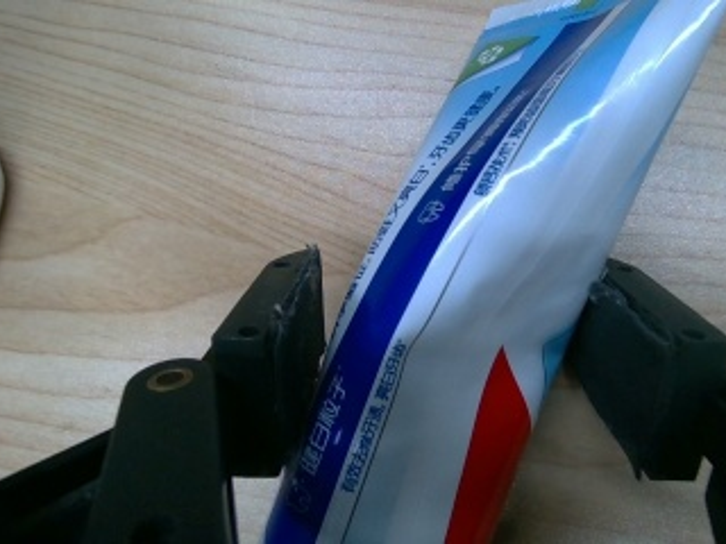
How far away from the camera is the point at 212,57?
0.423ft

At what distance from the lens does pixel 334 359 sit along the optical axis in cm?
7.1

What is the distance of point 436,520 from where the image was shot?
78 mm

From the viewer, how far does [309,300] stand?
9.0 cm

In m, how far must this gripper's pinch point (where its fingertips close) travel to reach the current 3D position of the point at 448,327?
0.038

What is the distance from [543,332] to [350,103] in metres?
0.071

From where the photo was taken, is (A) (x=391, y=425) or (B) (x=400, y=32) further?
(B) (x=400, y=32)

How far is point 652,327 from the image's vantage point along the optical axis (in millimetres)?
68

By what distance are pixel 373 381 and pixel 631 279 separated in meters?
0.047

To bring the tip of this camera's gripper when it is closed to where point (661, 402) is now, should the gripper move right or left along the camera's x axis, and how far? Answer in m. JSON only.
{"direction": "right", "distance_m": 0.023}

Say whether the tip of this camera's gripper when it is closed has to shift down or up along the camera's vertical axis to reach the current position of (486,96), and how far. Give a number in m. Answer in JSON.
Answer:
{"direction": "up", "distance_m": 0.039}

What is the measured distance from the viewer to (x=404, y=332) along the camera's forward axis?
72 millimetres

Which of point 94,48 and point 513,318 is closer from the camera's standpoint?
point 513,318

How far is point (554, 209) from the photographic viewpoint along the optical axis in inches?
2.83

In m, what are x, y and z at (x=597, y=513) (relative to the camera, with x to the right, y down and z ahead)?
(0.050, 0.051, 0.099)

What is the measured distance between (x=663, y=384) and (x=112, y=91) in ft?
0.466

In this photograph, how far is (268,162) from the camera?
0.403ft

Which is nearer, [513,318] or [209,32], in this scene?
[513,318]

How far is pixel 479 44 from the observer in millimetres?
104

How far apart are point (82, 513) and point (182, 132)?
9.2 cm

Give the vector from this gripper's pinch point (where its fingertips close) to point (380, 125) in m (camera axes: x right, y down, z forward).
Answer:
(-0.015, -0.043, 0.007)

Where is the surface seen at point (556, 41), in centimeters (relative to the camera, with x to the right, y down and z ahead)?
(3.4, -4.0, 8.2)

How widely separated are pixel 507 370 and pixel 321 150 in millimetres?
69

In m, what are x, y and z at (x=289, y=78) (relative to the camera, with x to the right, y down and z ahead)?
(-0.018, -0.048, 0.124)
